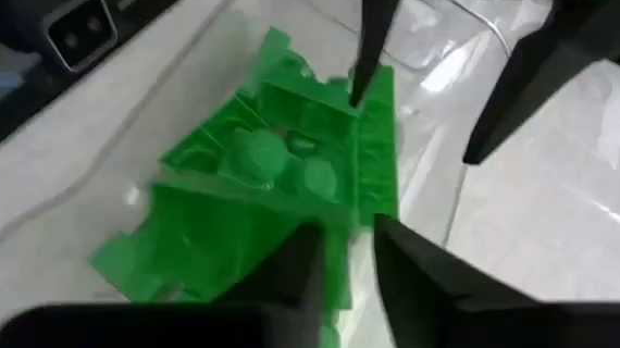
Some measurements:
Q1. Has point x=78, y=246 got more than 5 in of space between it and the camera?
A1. Yes.

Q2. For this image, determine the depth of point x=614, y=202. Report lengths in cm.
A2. Approximately 35.2 cm.

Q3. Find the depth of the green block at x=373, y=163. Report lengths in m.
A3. Approximately 0.235 m.

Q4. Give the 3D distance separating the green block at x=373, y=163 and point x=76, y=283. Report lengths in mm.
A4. Approximately 197 mm.

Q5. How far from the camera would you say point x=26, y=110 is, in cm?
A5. Approximately 22.8 cm.

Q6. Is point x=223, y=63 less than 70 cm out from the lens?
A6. Yes.

